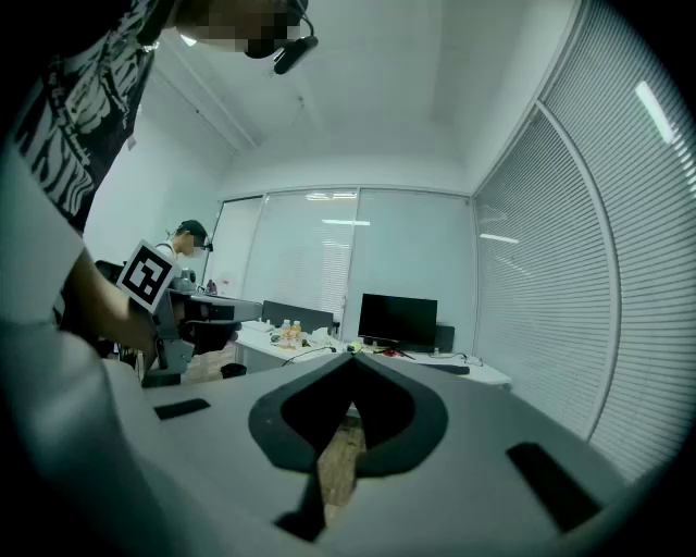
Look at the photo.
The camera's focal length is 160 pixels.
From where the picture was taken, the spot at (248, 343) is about 1.05 metres away.
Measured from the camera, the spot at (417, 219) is 1.58 metres away.
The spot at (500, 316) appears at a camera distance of 0.98 metres.
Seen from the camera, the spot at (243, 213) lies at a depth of 2.09 metres.
